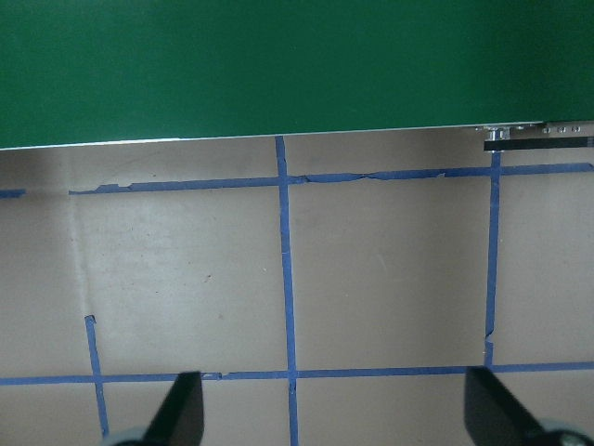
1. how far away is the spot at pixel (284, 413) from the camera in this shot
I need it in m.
0.537
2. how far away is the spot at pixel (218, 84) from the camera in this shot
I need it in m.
0.395
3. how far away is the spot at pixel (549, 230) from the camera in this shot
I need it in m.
0.486
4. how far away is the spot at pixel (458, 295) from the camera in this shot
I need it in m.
0.503
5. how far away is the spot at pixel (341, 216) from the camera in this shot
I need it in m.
0.489
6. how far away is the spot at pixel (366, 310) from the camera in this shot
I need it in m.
0.510
